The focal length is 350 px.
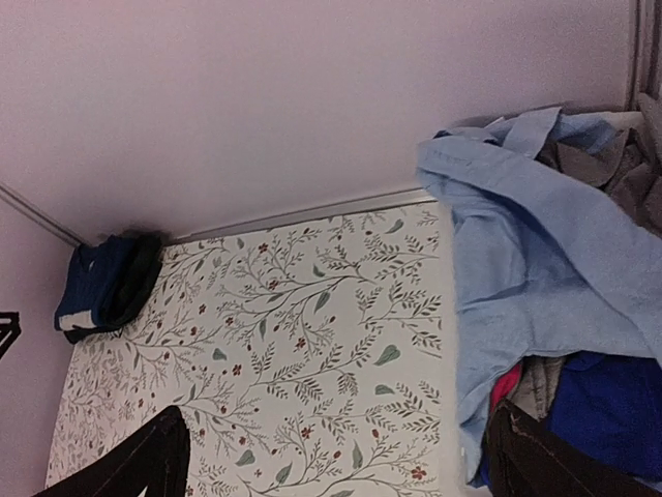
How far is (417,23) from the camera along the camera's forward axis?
273 mm

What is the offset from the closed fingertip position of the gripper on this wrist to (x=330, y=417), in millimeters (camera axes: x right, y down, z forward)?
(-4, 139, 271)

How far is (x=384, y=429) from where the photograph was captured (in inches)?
13.08

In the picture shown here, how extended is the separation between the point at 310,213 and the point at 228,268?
16.6 cm

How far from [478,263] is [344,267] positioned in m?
0.249

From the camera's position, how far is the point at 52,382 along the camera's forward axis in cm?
66.8

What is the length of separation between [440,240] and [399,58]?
215mm

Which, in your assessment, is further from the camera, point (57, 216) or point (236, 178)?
point (57, 216)

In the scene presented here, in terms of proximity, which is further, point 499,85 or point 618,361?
point 499,85

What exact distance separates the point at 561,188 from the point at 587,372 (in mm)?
129

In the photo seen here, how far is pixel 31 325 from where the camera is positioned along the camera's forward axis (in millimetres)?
658

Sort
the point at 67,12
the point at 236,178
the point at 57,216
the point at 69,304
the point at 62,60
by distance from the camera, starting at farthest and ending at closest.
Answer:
1. the point at 57,216
2. the point at 69,304
3. the point at 236,178
4. the point at 62,60
5. the point at 67,12

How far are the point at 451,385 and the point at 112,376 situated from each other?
0.638 m

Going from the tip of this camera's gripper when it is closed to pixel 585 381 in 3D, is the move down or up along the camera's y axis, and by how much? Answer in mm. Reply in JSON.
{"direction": "down", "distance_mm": 41}

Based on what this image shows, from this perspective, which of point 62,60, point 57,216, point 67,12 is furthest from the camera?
point 57,216

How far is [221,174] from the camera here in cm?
50.9

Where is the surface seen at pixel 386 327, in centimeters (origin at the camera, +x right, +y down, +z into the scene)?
(6.0, 9.2, 39.0)

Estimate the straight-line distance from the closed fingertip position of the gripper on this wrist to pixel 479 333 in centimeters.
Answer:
15.3

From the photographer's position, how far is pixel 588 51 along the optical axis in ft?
0.814

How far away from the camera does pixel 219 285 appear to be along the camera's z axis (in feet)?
1.829

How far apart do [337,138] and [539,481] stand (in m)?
0.406

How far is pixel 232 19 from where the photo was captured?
11.34 inches

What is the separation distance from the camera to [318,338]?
425mm

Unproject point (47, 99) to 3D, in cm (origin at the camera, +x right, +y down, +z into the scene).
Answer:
(-44.0, -22.6, 38.6)

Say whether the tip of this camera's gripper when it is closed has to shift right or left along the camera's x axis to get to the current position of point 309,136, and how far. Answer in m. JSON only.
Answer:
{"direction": "left", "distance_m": 0.030}

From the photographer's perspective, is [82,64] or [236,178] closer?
[82,64]

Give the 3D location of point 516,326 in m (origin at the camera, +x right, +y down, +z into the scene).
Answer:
(0.116, 0.050, 0.198)
